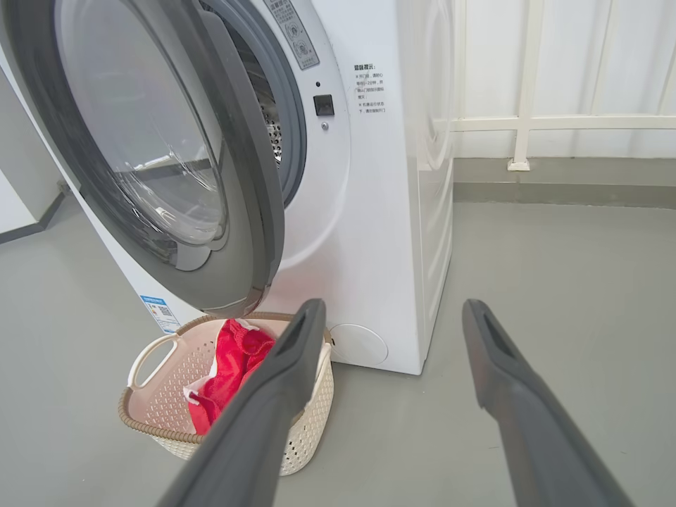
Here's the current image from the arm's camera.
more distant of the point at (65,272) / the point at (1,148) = point at (1,148)
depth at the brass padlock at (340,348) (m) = not visible
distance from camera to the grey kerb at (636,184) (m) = 0.965
